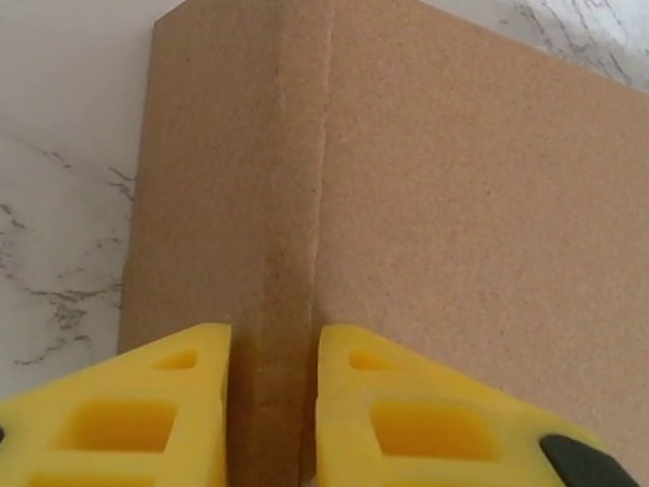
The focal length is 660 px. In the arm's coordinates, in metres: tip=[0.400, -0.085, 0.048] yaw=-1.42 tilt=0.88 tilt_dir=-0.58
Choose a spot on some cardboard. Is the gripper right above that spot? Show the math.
Cardboard: at (360, 159)
Where the gripper would land: (270, 361)
Error right in the picture ≈ 0.012 m
Error up in the picture ≈ 0.030 m
Picture right, in the arm's axes = (cos(yaw), sin(yaw)) = (cos(-1.42), sin(-1.42)) = (0.150, -0.989)
Picture up, in the arm's axes = (-sin(yaw), cos(yaw)) = (0.989, 0.150)
Move = error right × picture right + error up × picture up = 0.012 × (0.150, -0.989) + 0.030 × (0.989, 0.150) = (0.031, -0.007) m
Target = tip + move = (0.400, -0.085) + (0.031, -0.007) = (0.431, -0.092) m
Length of the move = √(0.031² + (-0.007)²) = 0.032 m
Lined up (within 0.02 m)? 0.032 ≥ 0.02, so no
